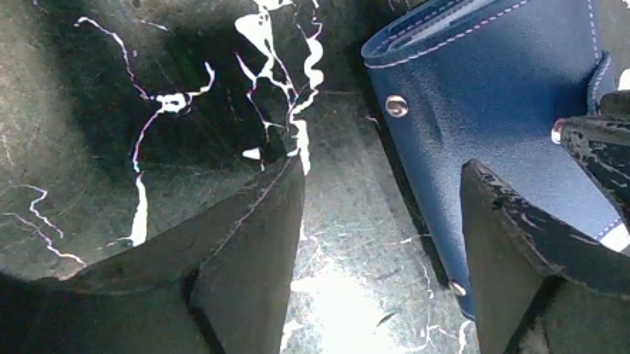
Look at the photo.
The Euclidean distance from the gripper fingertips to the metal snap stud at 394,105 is 0.02m.
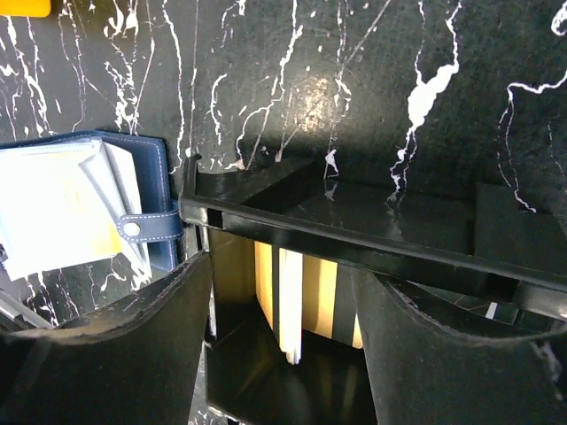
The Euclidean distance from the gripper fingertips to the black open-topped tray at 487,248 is 0.08m.
